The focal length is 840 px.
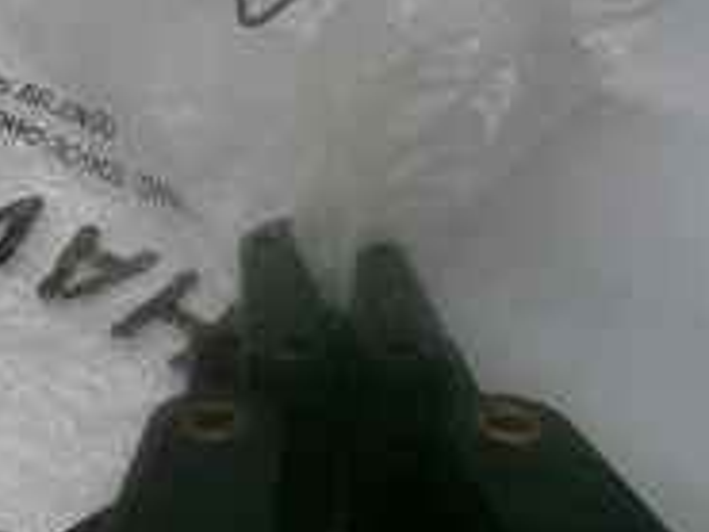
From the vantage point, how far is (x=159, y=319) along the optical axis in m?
0.107

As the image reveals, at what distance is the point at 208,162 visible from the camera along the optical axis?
0.396 ft

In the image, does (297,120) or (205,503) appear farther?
(297,120)

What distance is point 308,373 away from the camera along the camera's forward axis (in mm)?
78

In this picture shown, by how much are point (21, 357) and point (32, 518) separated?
0.79 inches

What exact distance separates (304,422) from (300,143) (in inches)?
1.93

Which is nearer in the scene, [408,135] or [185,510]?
[185,510]

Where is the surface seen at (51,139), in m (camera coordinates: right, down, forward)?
(-0.049, -0.020, 0.130)

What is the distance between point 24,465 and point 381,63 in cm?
7.1

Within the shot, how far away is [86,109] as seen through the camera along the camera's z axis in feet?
0.433

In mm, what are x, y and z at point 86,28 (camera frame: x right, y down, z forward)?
(-46, -41, 138)

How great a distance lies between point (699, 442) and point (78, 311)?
0.091 metres

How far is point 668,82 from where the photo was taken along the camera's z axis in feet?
0.524

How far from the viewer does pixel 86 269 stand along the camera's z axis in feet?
0.370

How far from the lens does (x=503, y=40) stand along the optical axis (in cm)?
12.5

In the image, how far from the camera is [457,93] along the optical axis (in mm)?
120

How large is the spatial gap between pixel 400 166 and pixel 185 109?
0.116 feet

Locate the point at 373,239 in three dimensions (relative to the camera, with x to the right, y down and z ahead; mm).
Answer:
(2, -4, 112)

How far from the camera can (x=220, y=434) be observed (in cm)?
6.9

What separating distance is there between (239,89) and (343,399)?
60 millimetres

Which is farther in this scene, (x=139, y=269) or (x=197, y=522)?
(x=139, y=269)
